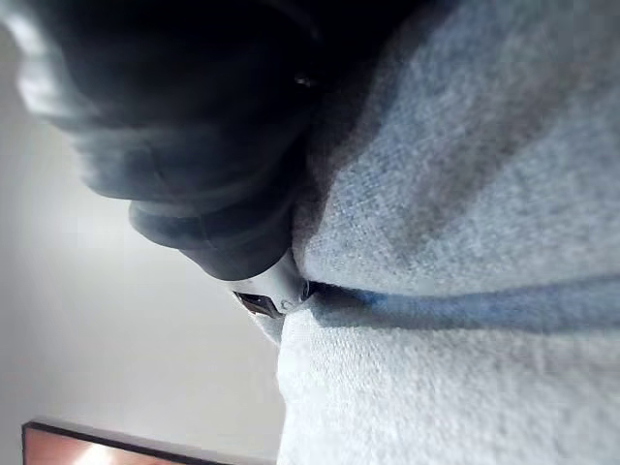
Looking at the surface at (x=486, y=298) and the surface at (x=583, y=423), the camera sits closer to the surface at (x=583, y=423).
The depth of the surface at (x=489, y=327) is 68 mm.
The 3D distance between the surface at (x=345, y=346) and the surface at (x=489, y=327) comes to 37 mm.
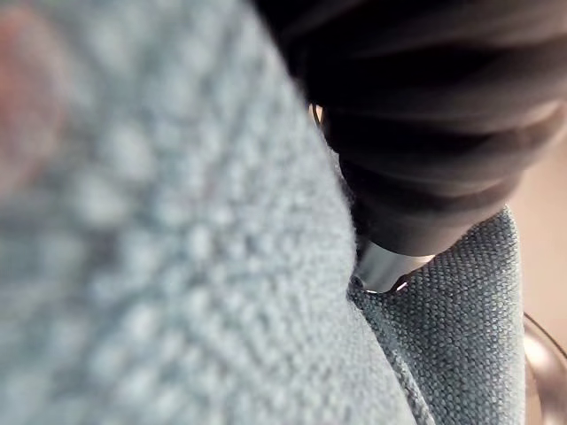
Looking at the surface at (x=435, y=297) and the surface at (x=205, y=312), the camera sits closer to the surface at (x=205, y=312).
The depth of the surface at (x=294, y=263) is 63 mm.
The 3D distance between the surface at (x=318, y=27) and the surface at (x=435, y=297) comes to 87 mm.
